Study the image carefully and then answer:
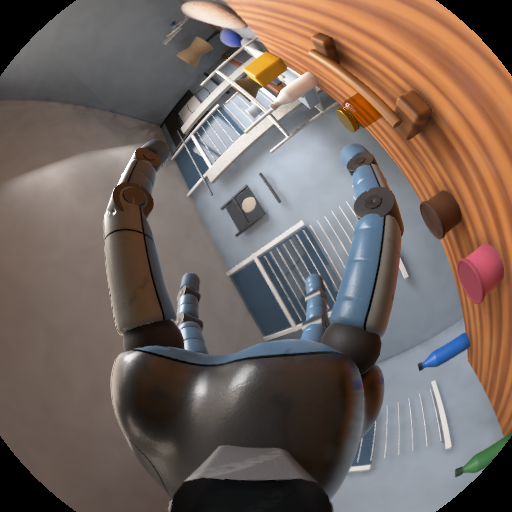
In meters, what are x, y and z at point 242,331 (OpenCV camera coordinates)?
(-0.154, 0.859, 2.027)

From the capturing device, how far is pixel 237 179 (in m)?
2.18

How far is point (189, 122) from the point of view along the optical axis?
2272mm

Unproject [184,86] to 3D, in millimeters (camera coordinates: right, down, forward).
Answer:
(-1328, -3147, 2312)

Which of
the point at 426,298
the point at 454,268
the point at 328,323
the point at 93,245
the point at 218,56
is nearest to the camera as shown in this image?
the point at 328,323

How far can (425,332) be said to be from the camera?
1.30 meters

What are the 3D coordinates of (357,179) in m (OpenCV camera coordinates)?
(0.046, -0.035, 0.072)

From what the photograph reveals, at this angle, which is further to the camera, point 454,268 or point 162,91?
point 162,91

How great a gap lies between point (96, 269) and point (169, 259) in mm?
769

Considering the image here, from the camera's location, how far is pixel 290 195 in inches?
74.49

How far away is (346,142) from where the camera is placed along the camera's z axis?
59.37 inches

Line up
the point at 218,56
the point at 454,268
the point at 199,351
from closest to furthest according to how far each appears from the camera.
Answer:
1. the point at 199,351
2. the point at 454,268
3. the point at 218,56

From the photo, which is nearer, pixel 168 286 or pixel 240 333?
pixel 168 286

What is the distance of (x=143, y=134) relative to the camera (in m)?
2.37

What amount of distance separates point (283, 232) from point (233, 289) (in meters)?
0.93

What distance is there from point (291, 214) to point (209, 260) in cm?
110.2

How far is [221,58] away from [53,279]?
400.5 centimetres

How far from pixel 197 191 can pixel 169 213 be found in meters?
0.64

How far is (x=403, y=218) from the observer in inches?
53.69

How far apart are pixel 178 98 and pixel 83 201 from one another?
2.83 meters

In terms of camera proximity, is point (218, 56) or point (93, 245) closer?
point (93, 245)

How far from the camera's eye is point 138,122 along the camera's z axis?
239.8 centimetres

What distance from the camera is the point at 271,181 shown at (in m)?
1.97
